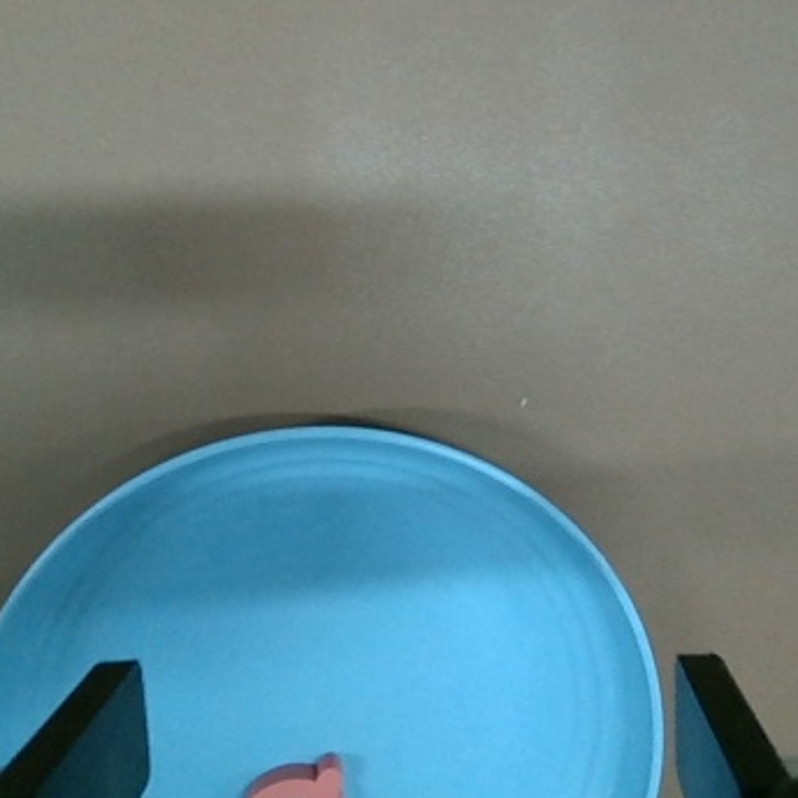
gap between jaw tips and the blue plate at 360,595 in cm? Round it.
11 cm

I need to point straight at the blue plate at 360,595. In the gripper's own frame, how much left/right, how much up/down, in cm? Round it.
2 cm left; 3 cm down

